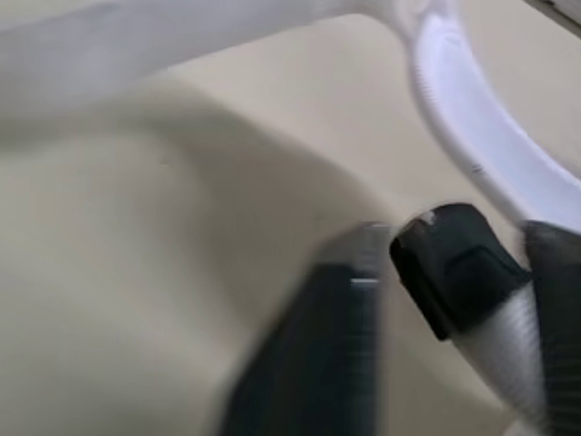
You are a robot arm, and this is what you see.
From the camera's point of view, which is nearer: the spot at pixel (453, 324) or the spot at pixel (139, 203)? The spot at pixel (453, 324)
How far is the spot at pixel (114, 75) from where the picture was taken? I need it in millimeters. 147 millimeters
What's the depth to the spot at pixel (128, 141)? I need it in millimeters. 174 millimeters
